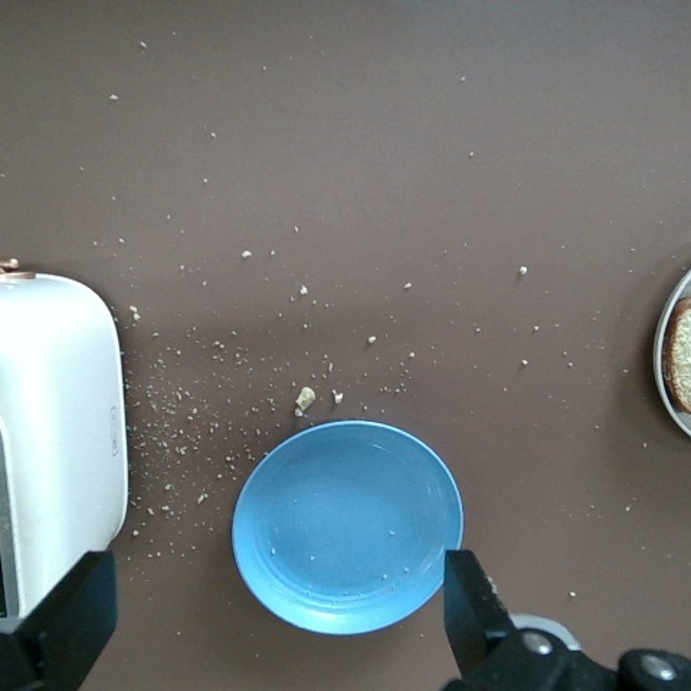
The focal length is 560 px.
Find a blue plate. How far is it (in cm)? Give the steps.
Pixel: (349, 518)
Edges: (299, 625), (394, 428)
Span in pixels = sqrt((394 - 299)**2 + (625 - 428)**2) = 219 px
Real span ~ 19.5 cm
Depth = focal length * real span / span in pixels = 560 * 19.5 / 219 = 49.9 cm
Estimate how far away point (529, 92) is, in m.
0.44
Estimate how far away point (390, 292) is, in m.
0.46
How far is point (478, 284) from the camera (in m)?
0.47
